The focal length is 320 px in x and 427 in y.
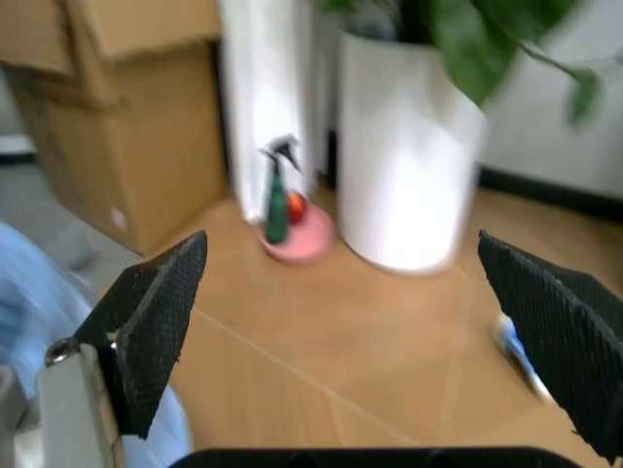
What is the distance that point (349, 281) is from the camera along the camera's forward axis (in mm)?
800

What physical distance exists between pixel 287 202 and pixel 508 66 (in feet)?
1.807

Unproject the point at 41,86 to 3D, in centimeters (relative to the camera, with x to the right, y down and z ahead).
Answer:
(-67.1, -28.1, 77.7)

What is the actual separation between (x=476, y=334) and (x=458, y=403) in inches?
6.10

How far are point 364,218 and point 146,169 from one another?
580 millimetres

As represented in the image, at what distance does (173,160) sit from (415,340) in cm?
72.6

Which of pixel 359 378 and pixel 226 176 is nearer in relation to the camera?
pixel 359 378

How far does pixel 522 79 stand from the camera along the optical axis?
3.181 feet

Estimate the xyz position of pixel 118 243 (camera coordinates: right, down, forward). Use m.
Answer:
(-0.559, 0.017, 0.914)

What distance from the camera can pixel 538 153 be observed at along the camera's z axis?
1013mm

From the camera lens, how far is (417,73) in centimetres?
61.2

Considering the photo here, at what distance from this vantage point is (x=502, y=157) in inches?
42.06

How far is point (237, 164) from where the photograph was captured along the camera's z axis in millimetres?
970

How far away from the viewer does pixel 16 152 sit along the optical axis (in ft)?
4.082

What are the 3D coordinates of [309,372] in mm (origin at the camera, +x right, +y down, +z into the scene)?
(2, 206, 623)

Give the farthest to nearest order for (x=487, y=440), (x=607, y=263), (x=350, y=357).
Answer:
(x=607, y=263), (x=350, y=357), (x=487, y=440)

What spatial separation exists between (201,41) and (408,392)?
84.7 cm

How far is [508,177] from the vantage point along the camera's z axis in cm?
106.7

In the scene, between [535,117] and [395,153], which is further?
[535,117]

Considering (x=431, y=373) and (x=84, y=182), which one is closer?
(x=431, y=373)

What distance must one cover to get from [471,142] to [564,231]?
502mm

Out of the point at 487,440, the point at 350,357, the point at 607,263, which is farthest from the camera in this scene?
the point at 607,263

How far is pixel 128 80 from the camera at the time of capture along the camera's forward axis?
728 mm
